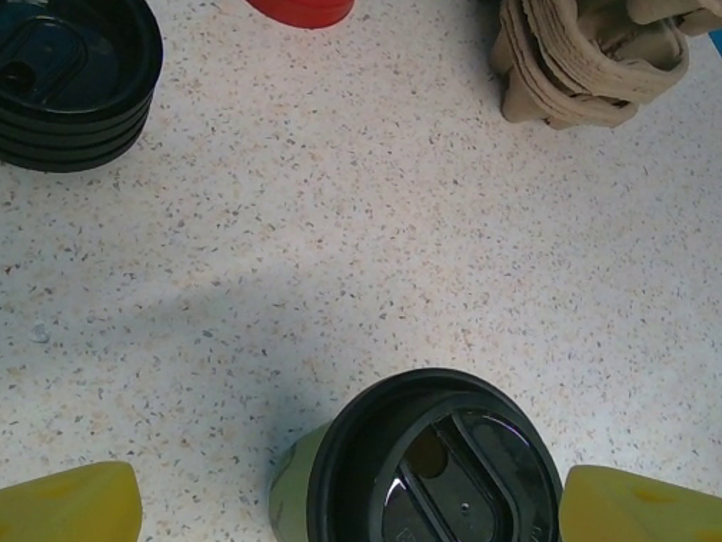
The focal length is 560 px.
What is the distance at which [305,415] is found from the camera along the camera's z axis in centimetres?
27.5

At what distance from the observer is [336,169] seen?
331 mm

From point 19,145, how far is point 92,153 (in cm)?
2.9

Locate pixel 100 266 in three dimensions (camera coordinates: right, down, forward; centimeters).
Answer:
(-12.2, -0.2, 25.7)

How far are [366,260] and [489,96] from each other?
0.570 ft

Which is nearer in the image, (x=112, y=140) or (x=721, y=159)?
(x=112, y=140)

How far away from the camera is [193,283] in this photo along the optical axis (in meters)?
0.273

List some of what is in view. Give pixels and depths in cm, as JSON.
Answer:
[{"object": "coffee", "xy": [435, 505], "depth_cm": 16.2}]

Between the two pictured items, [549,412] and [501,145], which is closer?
[549,412]

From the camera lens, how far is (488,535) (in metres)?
0.166

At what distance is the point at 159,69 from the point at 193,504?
19.3 centimetres

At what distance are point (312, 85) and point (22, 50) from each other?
0.162 m

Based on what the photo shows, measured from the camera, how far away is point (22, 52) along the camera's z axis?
0.229 m

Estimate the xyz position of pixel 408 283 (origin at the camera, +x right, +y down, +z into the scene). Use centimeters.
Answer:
(2.7, 0.8, 32.6)

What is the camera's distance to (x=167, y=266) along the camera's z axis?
0.270 meters

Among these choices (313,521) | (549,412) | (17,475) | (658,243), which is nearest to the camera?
(313,521)

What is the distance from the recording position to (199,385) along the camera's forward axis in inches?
10.17

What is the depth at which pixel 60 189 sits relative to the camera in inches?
10.26
